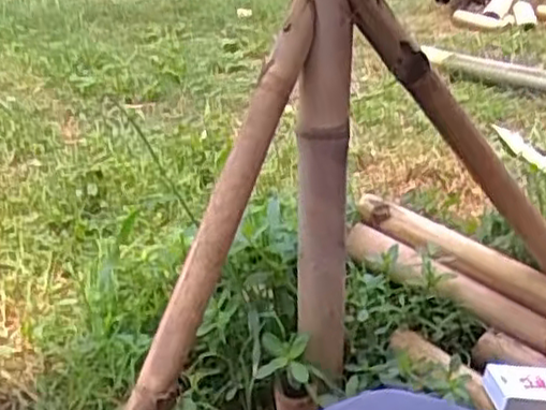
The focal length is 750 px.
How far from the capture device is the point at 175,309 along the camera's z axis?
0.749 m

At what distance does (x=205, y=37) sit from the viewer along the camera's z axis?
2.045 meters

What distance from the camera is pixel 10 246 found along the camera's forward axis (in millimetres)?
1117

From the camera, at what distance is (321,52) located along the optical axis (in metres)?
0.754

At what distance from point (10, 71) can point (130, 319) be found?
116.8 centimetres

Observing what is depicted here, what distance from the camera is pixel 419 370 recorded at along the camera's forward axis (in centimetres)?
86.3

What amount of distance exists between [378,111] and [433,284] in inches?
28.38

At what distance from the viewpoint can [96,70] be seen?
1.827 meters

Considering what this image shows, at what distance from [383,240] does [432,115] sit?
285 millimetres

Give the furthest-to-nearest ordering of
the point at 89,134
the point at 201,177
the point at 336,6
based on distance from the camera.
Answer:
the point at 89,134 → the point at 201,177 → the point at 336,6

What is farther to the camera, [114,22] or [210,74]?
[114,22]

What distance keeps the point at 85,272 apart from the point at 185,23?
1.274m

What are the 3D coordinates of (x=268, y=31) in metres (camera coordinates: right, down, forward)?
(-0.012, -0.504, 2.170)

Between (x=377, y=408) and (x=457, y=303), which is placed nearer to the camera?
(x=377, y=408)

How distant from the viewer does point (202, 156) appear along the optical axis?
1329mm

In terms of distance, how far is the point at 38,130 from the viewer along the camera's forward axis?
1513 mm

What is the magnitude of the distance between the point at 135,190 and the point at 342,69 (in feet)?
1.844

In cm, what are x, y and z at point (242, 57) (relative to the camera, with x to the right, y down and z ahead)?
(-7.8, -38.2, 193.7)

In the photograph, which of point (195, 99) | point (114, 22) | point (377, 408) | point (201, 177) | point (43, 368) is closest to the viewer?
point (377, 408)

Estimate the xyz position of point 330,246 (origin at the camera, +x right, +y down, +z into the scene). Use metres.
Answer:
(0.064, 0.046, 0.826)

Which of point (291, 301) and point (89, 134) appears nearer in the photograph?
point (291, 301)

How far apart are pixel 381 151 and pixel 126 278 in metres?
0.665

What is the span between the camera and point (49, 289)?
3.352ft
